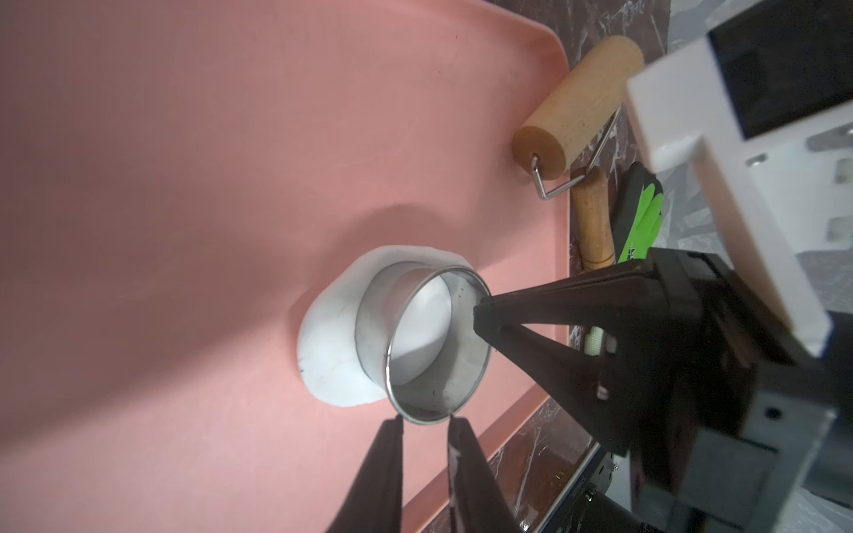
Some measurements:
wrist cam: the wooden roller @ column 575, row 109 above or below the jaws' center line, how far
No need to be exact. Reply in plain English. Move 85 millimetres up.
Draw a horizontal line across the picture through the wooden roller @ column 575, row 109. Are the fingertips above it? No.
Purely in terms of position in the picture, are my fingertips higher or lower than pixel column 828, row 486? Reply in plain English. In the picture, the fingertips appear higher than pixel column 828, row 486.
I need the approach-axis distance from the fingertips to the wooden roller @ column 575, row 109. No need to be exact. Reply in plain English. 140 millimetres more.
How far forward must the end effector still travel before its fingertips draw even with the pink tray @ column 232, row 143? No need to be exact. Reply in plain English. Still 50 millimetres.
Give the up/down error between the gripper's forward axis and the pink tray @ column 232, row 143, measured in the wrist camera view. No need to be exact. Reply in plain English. Shift 76 millimetres up to line up.
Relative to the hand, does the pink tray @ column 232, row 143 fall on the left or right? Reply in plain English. Left, I think.
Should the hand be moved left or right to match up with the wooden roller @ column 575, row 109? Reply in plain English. Hmm, right.
